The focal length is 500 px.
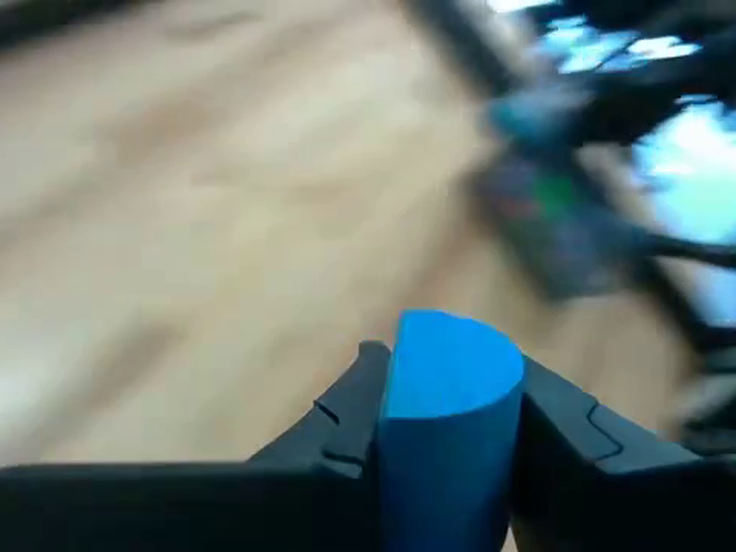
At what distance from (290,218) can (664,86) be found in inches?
16.50

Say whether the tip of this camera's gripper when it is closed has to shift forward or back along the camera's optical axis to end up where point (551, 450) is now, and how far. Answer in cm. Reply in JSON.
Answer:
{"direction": "back", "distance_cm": 4.1}

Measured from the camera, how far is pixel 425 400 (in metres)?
0.072

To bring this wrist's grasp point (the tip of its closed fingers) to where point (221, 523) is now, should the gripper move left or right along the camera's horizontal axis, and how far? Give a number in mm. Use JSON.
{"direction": "left", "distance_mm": 26}

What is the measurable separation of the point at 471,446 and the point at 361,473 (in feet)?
0.061

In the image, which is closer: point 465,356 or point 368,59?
point 465,356

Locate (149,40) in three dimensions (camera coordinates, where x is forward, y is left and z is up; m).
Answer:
(0.413, 0.178, 0.192)

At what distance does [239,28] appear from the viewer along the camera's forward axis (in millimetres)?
465

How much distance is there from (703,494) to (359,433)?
4.0cm

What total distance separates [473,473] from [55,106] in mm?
398

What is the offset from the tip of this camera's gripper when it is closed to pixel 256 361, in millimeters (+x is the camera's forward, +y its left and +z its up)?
(266, 98, -43)

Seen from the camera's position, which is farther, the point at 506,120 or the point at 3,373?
the point at 506,120

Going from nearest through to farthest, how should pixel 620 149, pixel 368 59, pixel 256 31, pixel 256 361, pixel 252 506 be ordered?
pixel 252 506 → pixel 256 361 → pixel 256 31 → pixel 368 59 → pixel 620 149

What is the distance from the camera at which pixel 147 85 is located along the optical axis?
0.400m

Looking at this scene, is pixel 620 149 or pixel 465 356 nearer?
pixel 465 356

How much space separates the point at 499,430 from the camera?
0.073m

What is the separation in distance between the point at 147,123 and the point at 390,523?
0.390m

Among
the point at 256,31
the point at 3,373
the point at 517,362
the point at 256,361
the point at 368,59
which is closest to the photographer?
the point at 517,362

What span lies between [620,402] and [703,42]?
0.409 meters

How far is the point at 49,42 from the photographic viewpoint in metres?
0.370

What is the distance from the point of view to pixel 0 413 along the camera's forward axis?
0.947 ft

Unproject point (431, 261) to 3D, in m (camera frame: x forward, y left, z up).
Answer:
(0.498, -0.064, 0.015)

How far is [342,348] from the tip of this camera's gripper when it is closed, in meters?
0.311

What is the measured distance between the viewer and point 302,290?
41.4 cm

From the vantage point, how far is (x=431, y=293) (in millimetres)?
485

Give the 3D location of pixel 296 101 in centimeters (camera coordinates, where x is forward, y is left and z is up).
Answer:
(47.3, 6.7, 16.4)

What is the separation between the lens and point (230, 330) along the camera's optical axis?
0.372 m
